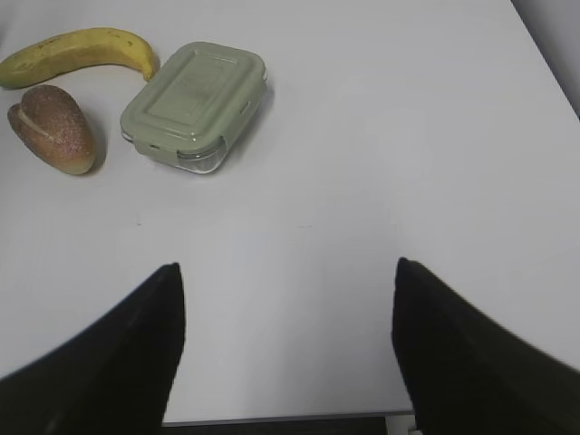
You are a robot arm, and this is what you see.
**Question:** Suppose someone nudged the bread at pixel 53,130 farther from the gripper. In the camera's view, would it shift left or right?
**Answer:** Left

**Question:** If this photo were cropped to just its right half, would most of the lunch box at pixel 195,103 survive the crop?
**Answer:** No

